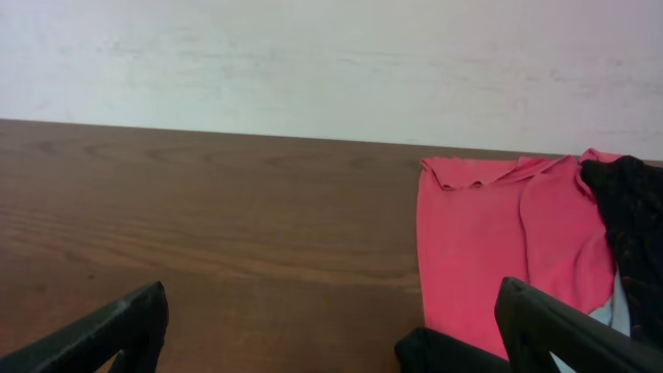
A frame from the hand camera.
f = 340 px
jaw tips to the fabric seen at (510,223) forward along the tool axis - 27.4 centimetres
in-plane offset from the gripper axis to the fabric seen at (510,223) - right: 21.5 centimetres and down: 13.6 centimetres
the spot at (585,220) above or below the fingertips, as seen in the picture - above
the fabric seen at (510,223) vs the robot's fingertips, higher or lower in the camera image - higher
